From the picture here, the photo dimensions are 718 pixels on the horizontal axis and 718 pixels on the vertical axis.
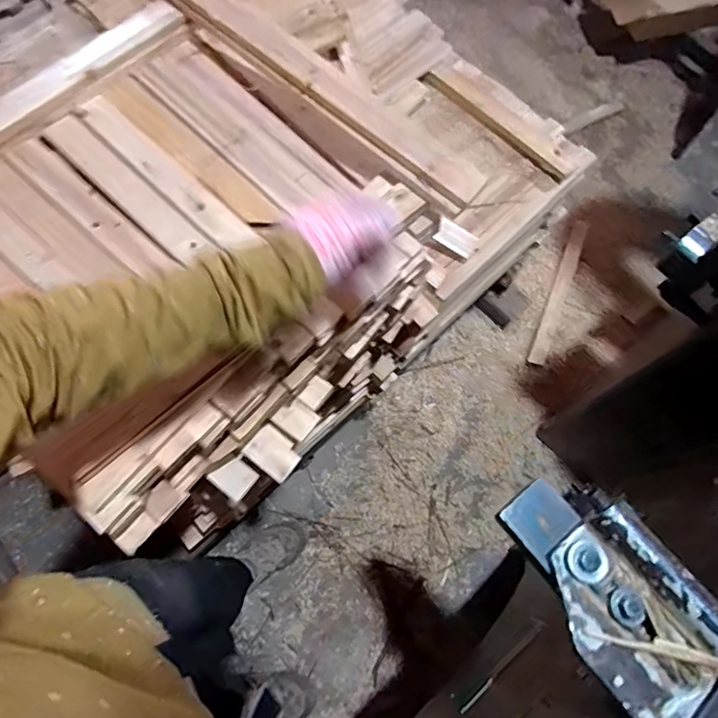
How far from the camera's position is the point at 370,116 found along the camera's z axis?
22.62 inches

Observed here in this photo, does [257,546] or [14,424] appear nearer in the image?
[14,424]

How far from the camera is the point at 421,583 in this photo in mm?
1188

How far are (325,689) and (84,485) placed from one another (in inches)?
34.58

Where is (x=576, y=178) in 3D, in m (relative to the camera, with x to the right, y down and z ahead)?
(0.430, -0.356, 1.002)

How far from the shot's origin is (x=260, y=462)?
655mm

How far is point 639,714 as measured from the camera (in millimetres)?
389

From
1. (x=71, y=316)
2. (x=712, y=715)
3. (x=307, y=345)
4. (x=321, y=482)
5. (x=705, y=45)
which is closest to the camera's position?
(x=71, y=316)

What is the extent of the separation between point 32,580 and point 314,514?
2.801ft

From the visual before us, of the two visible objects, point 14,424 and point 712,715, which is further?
point 712,715

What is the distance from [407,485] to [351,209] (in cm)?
96.3

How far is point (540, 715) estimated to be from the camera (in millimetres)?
512

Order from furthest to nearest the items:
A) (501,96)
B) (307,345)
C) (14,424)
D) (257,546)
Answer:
(257,546) → (501,96) → (307,345) → (14,424)

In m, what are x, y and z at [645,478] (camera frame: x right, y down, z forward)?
(0.530, 0.221, 0.941)

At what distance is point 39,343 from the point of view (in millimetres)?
315

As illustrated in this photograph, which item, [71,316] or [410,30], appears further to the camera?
[410,30]

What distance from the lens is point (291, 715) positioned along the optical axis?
3.451 feet

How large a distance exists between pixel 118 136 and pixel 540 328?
1121 mm

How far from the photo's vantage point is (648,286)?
1.41 meters

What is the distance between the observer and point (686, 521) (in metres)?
0.62

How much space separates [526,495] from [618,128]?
1689mm

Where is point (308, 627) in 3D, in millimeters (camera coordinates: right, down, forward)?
(-115, 610, 1155)

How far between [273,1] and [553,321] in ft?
3.35
